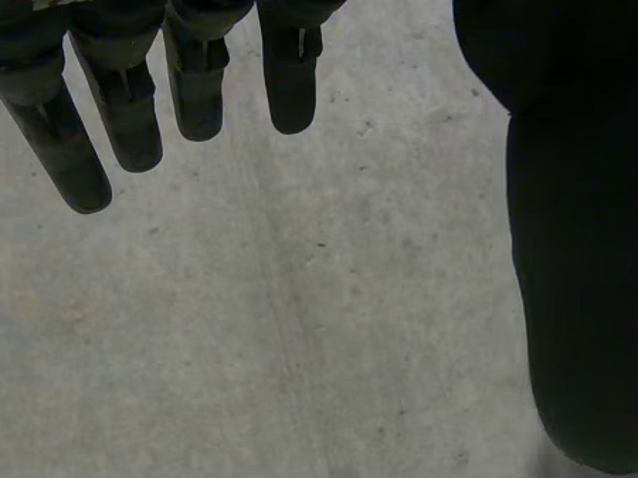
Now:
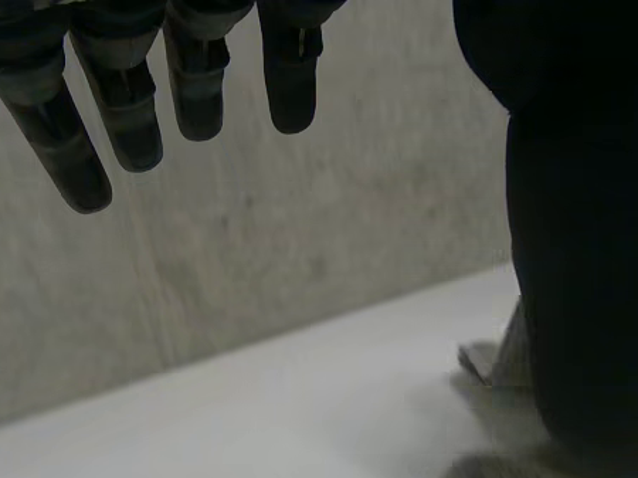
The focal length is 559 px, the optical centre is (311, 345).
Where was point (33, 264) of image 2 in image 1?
out of view
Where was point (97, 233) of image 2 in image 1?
[285, 451]
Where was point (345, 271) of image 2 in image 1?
[484, 460]
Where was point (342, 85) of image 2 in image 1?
[475, 308]
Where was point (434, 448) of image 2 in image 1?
out of view
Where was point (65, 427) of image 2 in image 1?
out of view
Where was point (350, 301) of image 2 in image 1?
out of view
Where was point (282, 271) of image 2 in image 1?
[430, 466]
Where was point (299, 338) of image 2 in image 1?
out of view
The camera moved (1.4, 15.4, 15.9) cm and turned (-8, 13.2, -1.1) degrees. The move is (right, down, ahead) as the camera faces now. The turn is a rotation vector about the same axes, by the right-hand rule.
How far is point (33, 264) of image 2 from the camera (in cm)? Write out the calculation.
Match in image 1: out of view, so can't triangulate
Depth by eye: about 55.6 cm
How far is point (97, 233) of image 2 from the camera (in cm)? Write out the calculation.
Match in image 1: (285, 451)
Lens distortion: small
With the camera's turn undone = (285, 451) rotated by (8, -13.2, 1.1) degrees = (152, 372)
Parallax in y = 372 - 233 = 139 px
Pixels from centre = 372 - 345 = 27 px
Depth = (focal length * move down - pixels from centre * move ahead) / parallax = (559 * 15.4 - 27 * 15.9) / 139 = (8608.6 - 429.3) / 139 = 8179.3 / 139 = 58.8 cm
